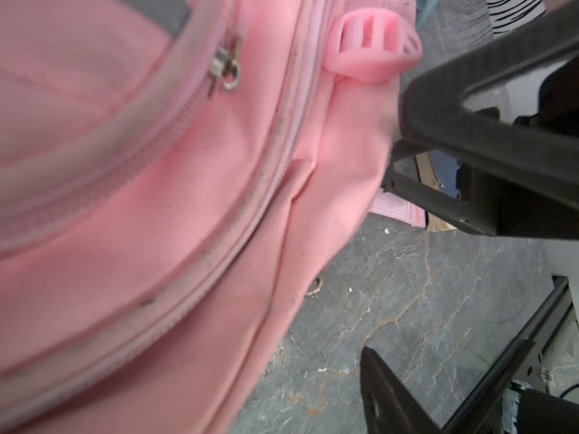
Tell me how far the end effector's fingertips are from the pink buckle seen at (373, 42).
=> 0.123 metres
